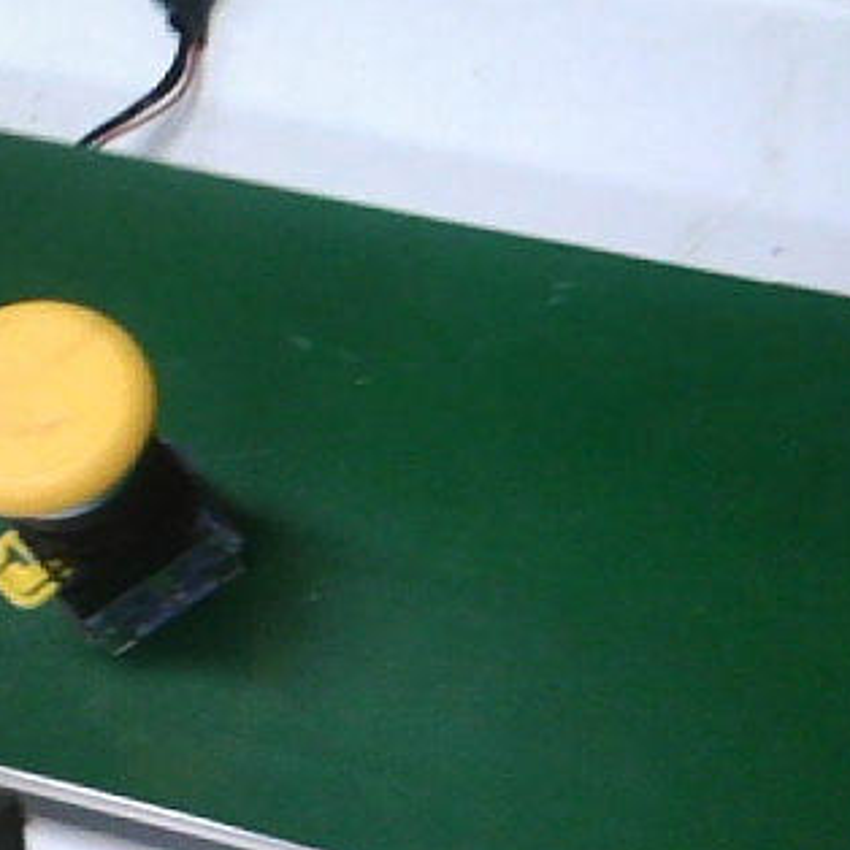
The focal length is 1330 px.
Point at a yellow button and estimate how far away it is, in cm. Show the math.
Position in the image: (33, 410)
Edges: (35, 301), (35, 515)
Size in pixels = 515 - 301 = 214 px
Physical size ~ 3.5 cm
Distance from the camera = focal length * physical size / size in pixels = 1330 * 3.5 / 214 = 21.8 cm
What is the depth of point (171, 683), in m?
0.266
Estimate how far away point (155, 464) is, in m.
0.235
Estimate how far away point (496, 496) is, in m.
0.281
